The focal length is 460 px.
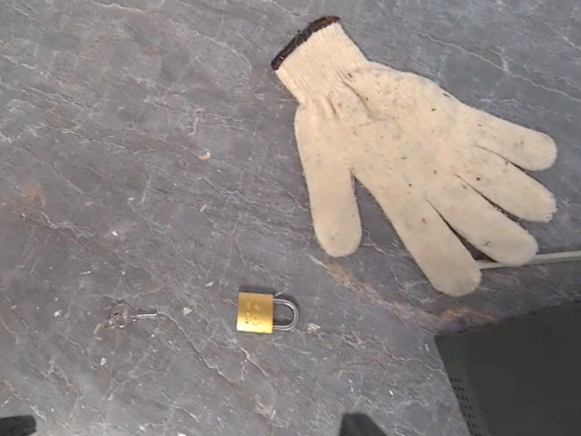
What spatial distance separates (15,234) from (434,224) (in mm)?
310

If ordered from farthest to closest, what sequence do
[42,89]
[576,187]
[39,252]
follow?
[576,187]
[42,89]
[39,252]

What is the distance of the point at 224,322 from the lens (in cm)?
33.2

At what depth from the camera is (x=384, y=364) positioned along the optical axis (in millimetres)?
343

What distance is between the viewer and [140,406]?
310 millimetres

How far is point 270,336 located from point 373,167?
0.461 ft

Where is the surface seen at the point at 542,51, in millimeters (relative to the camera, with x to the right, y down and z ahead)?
(190, -125, 420)

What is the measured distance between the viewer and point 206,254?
34.1cm

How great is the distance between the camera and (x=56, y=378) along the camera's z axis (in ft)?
0.99

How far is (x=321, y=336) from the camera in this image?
341mm

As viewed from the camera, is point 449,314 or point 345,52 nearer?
point 449,314

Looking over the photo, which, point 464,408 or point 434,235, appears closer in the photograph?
point 464,408

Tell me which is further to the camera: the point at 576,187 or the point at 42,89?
the point at 576,187

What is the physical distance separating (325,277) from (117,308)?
15.1 centimetres

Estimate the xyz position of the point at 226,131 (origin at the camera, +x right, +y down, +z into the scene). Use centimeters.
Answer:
(-5.2, -6.5, 36.6)

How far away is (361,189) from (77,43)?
263 millimetres

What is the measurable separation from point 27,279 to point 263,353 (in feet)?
0.59

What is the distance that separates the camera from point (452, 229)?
0.37 m

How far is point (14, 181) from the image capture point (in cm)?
32.9

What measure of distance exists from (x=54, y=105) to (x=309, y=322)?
258mm

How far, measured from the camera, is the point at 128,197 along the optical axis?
1.120 feet

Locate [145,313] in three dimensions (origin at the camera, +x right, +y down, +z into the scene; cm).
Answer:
(-10.5, 6.5, 32.4)

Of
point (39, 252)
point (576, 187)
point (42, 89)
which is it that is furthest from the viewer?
point (576, 187)
